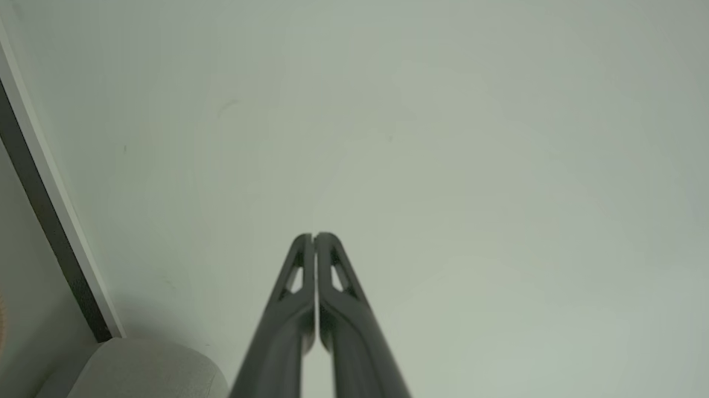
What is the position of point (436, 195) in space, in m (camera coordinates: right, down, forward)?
(0.136, -0.005, 0.629)

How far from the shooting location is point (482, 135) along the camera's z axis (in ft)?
1.912

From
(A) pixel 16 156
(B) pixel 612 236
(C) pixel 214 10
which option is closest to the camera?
(C) pixel 214 10

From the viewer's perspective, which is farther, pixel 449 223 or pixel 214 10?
pixel 449 223

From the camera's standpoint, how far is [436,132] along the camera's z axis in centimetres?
57.3

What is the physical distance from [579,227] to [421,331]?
0.364m

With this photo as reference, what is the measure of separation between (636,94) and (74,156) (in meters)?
0.864

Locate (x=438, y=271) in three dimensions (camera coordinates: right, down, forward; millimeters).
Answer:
(159, 142, 716)

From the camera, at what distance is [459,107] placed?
0.558 meters

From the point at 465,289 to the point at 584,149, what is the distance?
0.320 metres

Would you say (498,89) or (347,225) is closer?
(498,89)

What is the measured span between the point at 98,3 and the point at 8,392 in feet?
2.078

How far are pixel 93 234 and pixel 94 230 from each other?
1.2cm

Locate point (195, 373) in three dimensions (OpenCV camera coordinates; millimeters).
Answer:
(-284, 316, 605)

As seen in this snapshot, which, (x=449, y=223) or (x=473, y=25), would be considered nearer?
(x=473, y=25)

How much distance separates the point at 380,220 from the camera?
64.7cm

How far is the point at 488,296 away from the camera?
2.487 feet

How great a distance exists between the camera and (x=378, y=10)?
0.482m

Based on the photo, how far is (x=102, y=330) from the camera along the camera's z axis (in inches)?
28.63

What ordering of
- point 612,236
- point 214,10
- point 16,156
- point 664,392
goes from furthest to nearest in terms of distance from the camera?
point 664,392, point 612,236, point 16,156, point 214,10

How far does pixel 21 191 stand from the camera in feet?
1.794

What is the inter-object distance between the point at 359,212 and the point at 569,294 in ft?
1.545

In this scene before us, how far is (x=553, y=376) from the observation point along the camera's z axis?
2.984 feet
